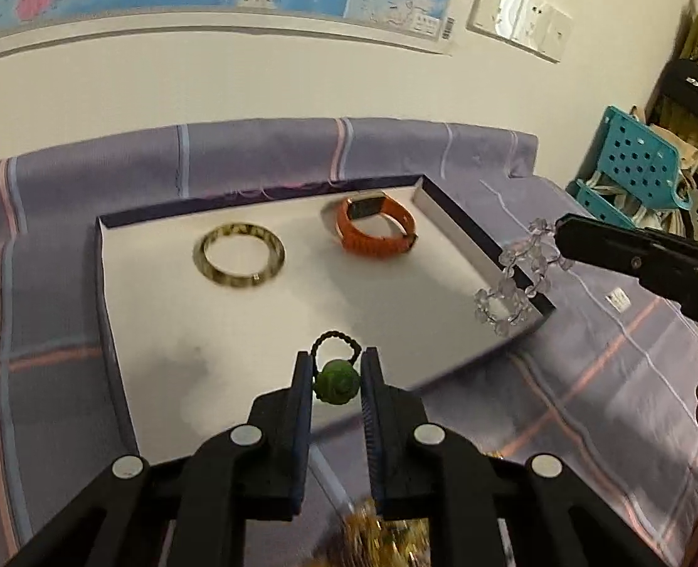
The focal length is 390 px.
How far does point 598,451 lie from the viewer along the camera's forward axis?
0.730ft

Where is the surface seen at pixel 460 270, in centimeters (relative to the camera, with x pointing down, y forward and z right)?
(-1.1, 32.7, 9.8)

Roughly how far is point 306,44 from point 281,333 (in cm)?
27.4

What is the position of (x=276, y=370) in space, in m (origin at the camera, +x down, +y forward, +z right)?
(0.051, 0.218, -0.042)

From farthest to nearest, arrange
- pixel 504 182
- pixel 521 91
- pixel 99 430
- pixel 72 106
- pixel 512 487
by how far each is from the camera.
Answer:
1. pixel 521 91
2. pixel 504 182
3. pixel 72 106
4. pixel 99 430
5. pixel 512 487

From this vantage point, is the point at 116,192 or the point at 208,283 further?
the point at 116,192

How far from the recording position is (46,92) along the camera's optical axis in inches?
8.42

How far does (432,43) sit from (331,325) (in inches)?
13.93

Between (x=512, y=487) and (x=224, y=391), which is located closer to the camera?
(x=512, y=487)

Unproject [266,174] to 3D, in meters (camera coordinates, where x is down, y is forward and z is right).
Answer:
(-0.109, 0.370, -0.083)

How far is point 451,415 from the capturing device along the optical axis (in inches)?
8.83

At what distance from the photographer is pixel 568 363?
0.913 ft

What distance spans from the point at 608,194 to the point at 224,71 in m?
0.93

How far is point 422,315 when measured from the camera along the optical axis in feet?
0.91

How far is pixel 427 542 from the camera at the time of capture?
0.16 m

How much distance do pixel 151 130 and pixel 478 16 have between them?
0.40 metres

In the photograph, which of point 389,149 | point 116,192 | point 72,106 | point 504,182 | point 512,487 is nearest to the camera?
point 512,487

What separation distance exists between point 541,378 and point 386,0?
37.9 centimetres

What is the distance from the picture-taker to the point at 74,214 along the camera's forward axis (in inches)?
10.84

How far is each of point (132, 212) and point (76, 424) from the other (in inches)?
5.96

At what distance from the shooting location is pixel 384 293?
28.2 centimetres

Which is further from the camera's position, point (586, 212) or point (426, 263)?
point (586, 212)

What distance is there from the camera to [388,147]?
0.43 meters
